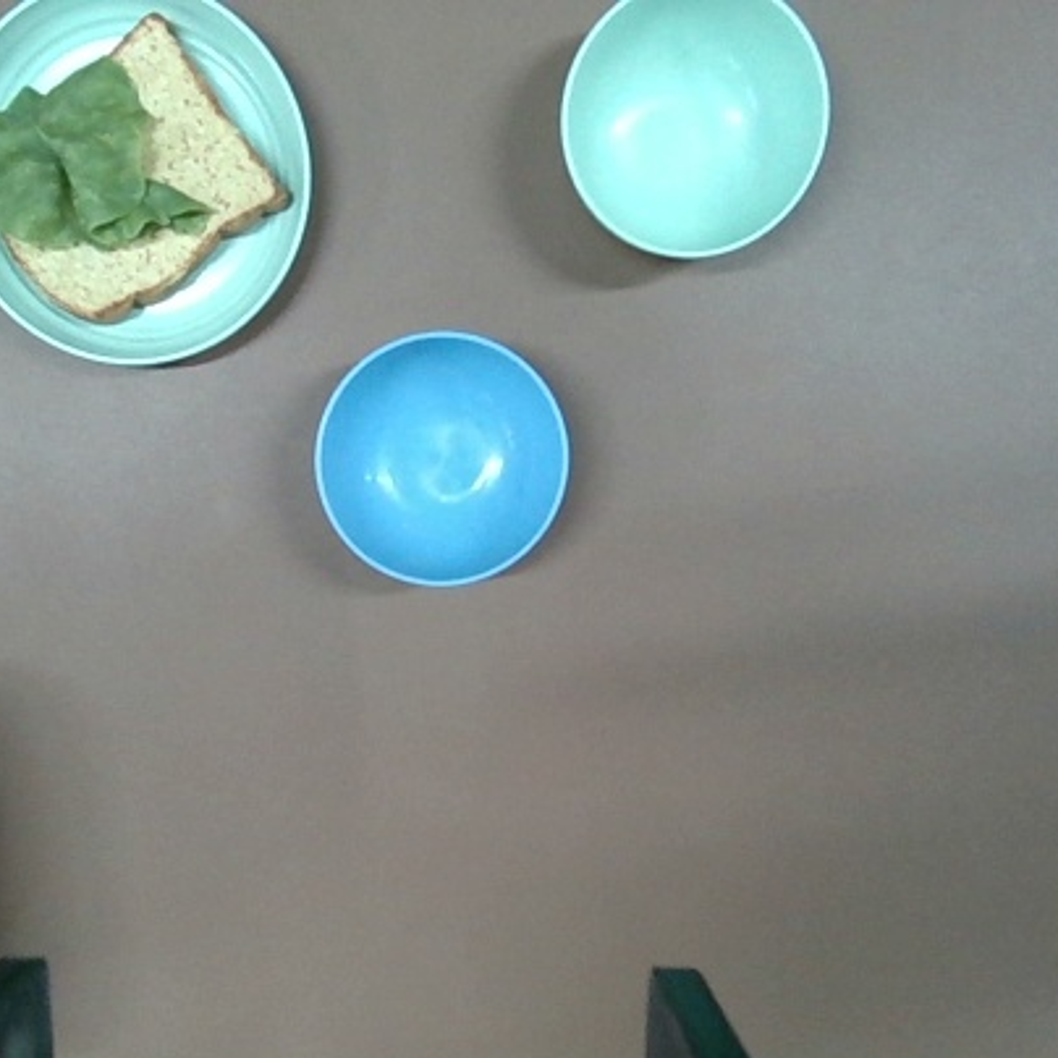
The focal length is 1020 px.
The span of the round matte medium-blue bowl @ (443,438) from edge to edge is 138 mm.
